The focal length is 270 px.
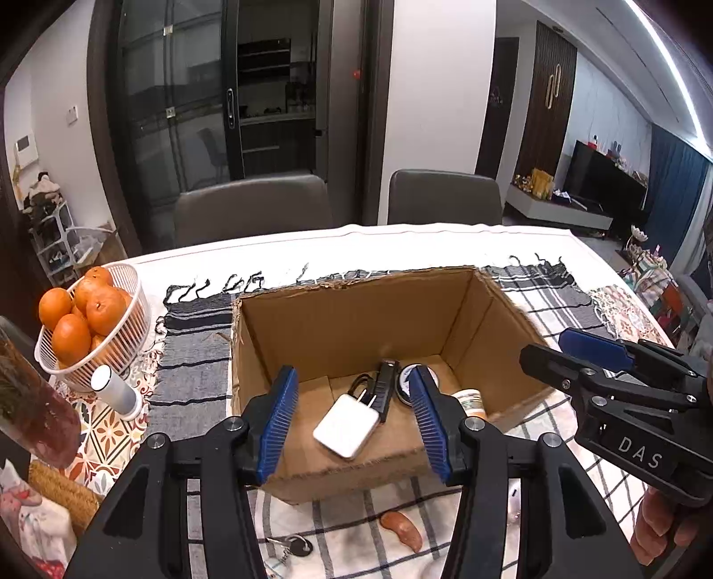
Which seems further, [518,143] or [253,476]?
[518,143]

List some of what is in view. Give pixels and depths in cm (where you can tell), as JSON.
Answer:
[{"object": "white charger", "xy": [346, 426], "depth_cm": 24.3}, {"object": "white cylinder", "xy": [116, 392]}, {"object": "open cardboard box", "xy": [357, 321], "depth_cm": 26.0}, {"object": "dark fob", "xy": [294, 546]}]

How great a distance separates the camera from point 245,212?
21.76 inches

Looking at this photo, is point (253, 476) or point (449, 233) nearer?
point (253, 476)

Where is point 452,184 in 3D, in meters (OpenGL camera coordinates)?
(0.268, 0.324, -0.663)

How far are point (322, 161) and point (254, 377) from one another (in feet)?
4.991

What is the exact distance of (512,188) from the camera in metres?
2.268

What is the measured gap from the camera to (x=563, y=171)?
85.01 inches

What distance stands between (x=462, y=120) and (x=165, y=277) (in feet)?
4.965

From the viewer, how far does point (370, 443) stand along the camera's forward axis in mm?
265

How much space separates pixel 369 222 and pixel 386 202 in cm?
15.1

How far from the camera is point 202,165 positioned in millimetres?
1158

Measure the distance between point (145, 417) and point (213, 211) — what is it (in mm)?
451

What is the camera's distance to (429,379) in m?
0.102

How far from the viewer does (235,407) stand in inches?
5.43

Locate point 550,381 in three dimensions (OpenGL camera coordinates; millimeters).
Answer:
(98, -39, -106)

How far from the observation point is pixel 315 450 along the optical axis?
0.833ft

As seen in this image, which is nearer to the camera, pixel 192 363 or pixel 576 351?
pixel 576 351
